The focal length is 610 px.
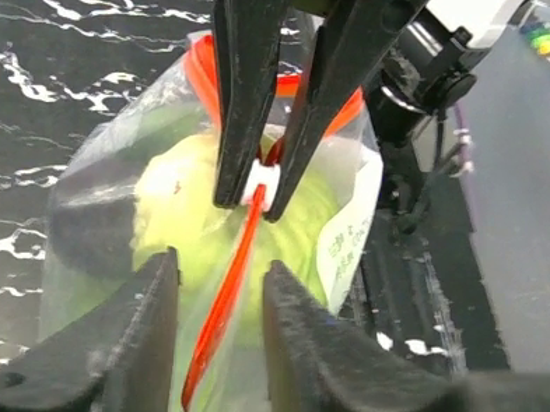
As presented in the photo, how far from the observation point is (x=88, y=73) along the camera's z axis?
0.531 meters

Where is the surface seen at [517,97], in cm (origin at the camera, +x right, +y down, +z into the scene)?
(28.5, -13.0, 74.0)

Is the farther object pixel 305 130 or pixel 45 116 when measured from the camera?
pixel 45 116

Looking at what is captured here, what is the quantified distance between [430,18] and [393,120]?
0.105 meters

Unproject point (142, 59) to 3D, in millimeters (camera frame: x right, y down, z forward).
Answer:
(-126, -139, 562)

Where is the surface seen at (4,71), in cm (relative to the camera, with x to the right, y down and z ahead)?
(-23.2, -11.5, 49.9)

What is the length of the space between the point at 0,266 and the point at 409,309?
32.5 cm

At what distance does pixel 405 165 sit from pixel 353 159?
0.377 m

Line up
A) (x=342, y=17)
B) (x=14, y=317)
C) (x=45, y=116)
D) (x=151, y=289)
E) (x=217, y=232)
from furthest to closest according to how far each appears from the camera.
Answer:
(x=45, y=116)
(x=14, y=317)
(x=217, y=232)
(x=342, y=17)
(x=151, y=289)

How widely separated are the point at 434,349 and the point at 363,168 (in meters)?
0.323

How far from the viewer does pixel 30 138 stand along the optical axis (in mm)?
473

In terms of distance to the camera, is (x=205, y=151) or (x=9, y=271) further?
(x=9, y=271)

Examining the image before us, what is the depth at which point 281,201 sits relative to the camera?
19.8 centimetres

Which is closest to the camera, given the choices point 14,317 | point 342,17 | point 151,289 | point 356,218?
point 151,289

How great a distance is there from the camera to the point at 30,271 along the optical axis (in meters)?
0.415

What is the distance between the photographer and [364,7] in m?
0.160

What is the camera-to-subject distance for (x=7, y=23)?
52.8 centimetres

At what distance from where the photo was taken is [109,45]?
1.829ft

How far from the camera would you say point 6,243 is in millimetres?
420

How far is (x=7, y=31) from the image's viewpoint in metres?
0.524

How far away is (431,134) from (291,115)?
1.490 ft

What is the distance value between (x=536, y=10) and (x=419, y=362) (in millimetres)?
898
